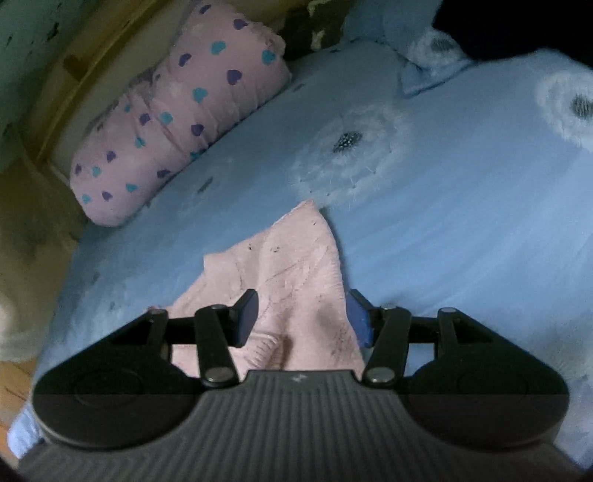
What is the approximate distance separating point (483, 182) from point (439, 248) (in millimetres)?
72

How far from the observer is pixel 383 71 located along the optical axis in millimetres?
433

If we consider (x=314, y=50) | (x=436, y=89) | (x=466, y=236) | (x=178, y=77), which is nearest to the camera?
(x=466, y=236)

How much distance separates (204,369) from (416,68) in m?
0.45

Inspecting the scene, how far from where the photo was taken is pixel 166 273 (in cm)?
43.2

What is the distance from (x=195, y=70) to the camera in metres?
0.60

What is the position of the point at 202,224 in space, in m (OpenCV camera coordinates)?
(-0.173, -0.009, 0.466)

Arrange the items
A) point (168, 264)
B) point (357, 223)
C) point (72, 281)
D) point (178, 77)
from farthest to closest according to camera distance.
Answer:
point (72, 281), point (178, 77), point (168, 264), point (357, 223)

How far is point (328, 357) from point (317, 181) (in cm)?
21.9

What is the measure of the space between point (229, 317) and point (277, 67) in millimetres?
730

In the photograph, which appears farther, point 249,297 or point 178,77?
point 178,77

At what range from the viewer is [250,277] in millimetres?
288

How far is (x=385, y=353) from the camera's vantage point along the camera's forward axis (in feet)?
0.22

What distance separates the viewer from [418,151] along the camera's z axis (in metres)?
0.26

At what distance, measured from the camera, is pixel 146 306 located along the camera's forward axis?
0.41 metres

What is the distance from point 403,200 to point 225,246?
0.24 m

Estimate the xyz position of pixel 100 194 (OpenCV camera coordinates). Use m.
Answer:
(-0.675, -0.118, 0.748)

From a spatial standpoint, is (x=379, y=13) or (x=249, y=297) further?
(x=379, y=13)

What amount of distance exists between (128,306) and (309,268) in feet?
1.41

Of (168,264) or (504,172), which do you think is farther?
(168,264)

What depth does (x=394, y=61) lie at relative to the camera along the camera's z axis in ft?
1.42

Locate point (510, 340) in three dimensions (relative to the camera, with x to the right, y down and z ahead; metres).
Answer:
(0.123, 0.065, 0.117)

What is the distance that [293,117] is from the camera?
20.99 inches
